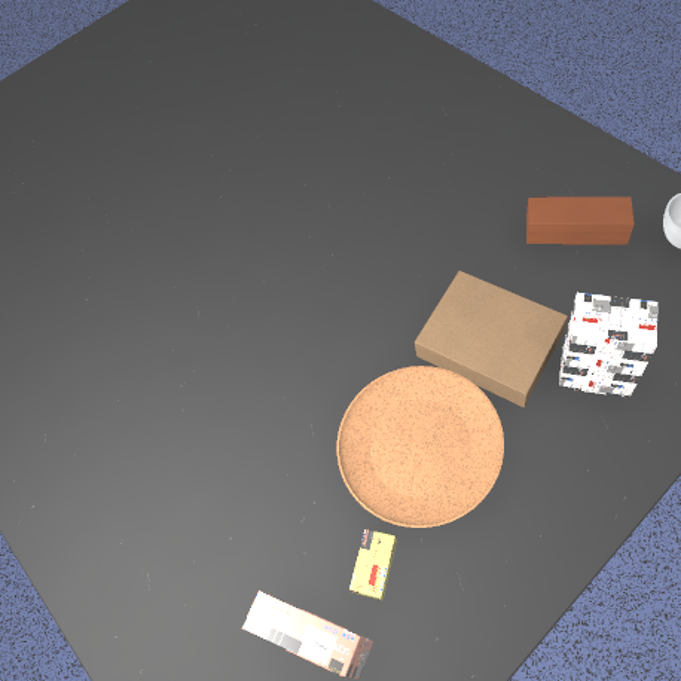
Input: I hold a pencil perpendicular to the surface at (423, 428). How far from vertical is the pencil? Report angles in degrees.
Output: Approximately 0°
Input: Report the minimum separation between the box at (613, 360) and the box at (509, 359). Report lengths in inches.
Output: Approximately 0.3 inches
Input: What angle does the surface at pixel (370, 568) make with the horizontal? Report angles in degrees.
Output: Approximately 0°
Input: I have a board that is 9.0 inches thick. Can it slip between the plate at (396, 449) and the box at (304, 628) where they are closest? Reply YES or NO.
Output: NO
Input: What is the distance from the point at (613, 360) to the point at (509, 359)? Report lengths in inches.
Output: Approximately 4.5 inches
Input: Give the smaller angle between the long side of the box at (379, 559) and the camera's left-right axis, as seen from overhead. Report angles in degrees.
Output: Approximately 74°
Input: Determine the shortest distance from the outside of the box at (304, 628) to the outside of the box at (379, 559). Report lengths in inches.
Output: Approximately 1.3 inches
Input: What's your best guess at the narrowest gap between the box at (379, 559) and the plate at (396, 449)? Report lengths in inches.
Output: Approximately 0.4 inches
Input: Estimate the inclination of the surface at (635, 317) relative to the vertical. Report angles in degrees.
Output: Approximately 90°
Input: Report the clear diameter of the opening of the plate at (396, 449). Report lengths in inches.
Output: Approximately 7.0 inches
